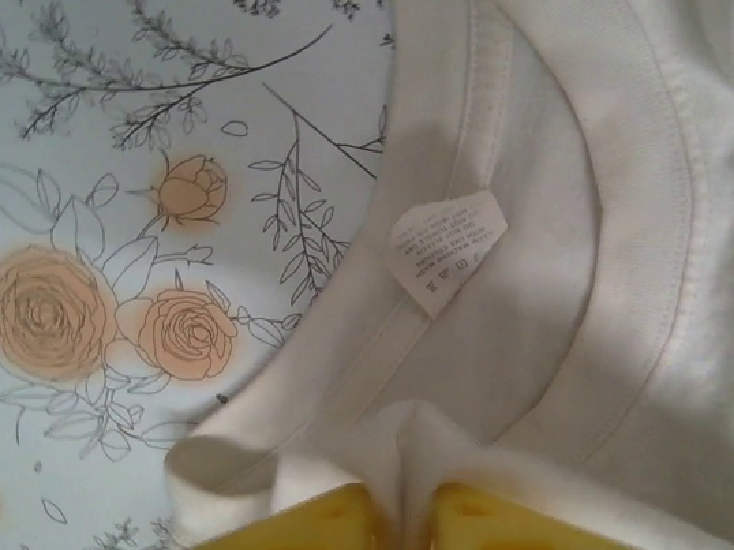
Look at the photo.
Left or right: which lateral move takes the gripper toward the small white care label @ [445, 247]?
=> Right
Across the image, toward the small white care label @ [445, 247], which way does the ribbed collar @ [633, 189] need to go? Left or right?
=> Left
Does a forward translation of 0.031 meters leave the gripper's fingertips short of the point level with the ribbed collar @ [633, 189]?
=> Yes
